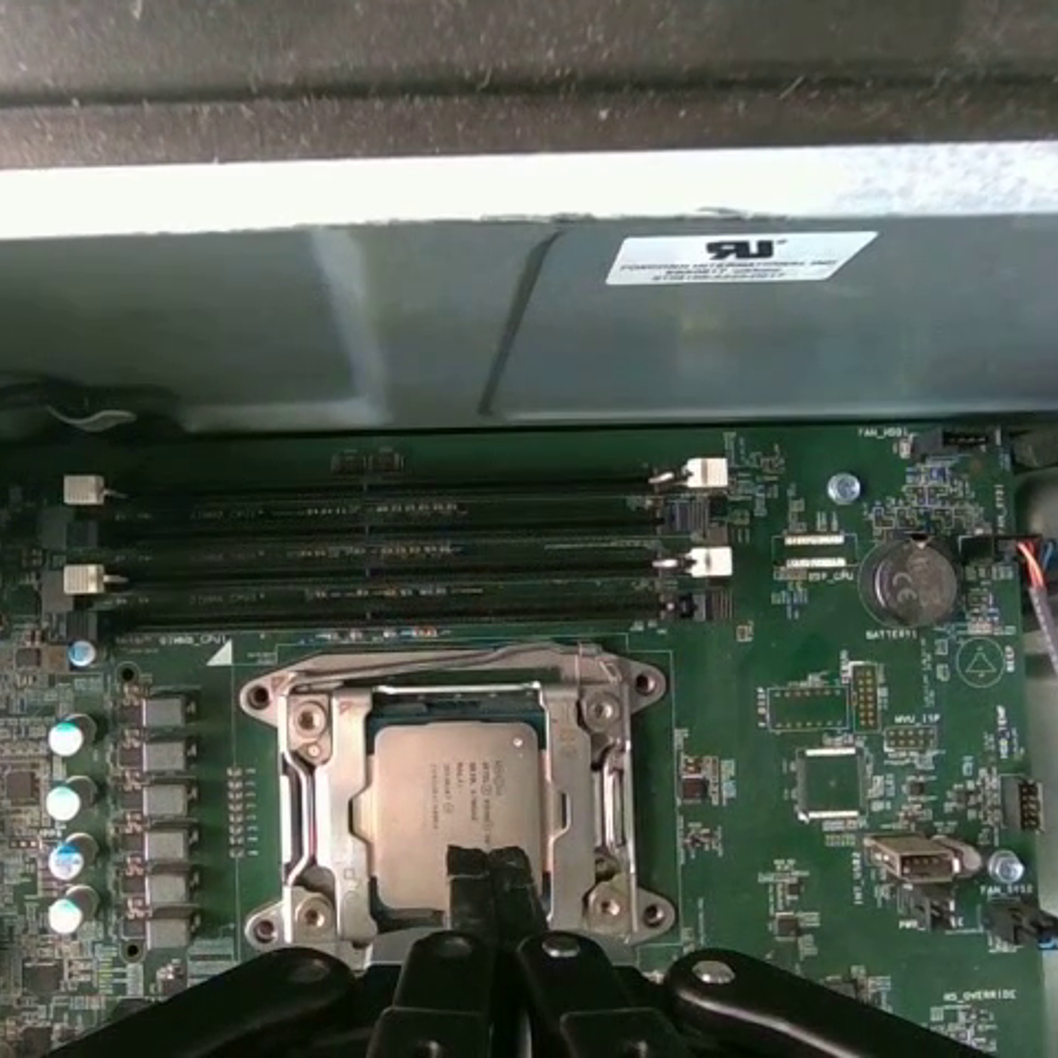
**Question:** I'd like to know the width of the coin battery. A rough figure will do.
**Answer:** 2 centimetres

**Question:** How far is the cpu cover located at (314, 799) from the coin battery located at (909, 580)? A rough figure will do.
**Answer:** 15 centimetres

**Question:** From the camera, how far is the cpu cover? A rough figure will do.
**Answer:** 21 centimetres

